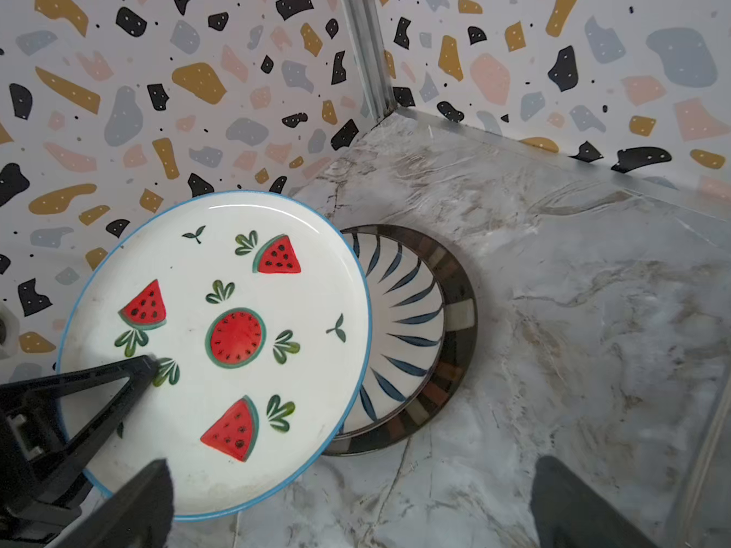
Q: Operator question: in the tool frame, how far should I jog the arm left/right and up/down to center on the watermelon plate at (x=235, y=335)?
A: left 8.4 cm and down 6.4 cm
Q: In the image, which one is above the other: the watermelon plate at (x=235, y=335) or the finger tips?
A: the watermelon plate at (x=235, y=335)
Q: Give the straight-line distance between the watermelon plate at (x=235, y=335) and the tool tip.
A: 18.0 cm
